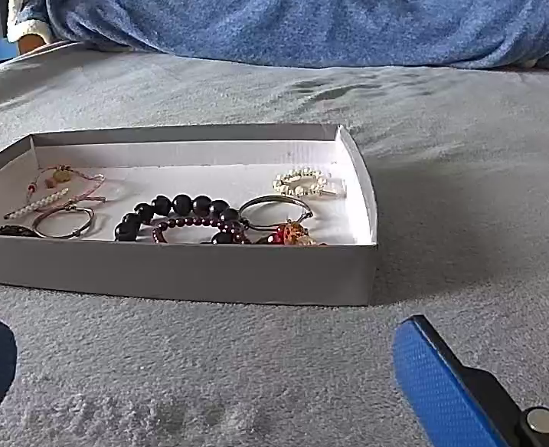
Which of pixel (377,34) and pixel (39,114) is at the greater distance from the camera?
pixel (377,34)

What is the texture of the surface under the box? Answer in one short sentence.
It is a soft, fuzzy fabric with some slight creases.

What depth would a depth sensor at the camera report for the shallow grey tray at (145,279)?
roughly 23.7 centimeters

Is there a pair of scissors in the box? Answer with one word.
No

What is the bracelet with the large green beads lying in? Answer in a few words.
The large beads are black; it's in a shallow box.

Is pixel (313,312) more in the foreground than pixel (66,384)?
nope

